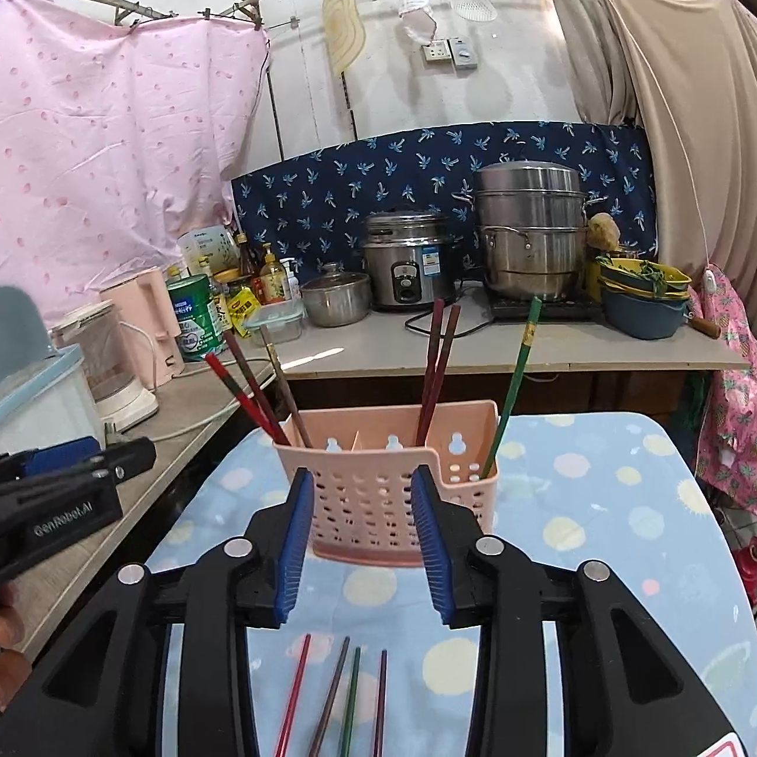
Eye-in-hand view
> the steel pot at 338,298 how wide
A. 18 cm
B. 10 cm
A.
> Checking: how far is the green chopstick at 536,303 from my camera right now?
A. 26 cm
B. 57 cm
C. 260 cm
D. 121 cm
A.
> The pink perforated utensil holder at 367,459 or the steel pot at 338,298, farther from camera?
A. the pink perforated utensil holder
B. the steel pot
B.
